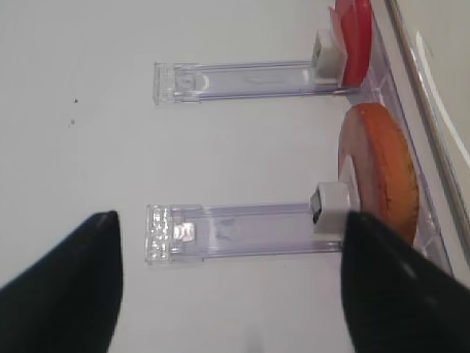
| forward gripper travel left to the tomato slice at column 356, row 29 | 239 mm |
| lateral move to align with the tomato slice at column 356, row 29 | right 89 mm |
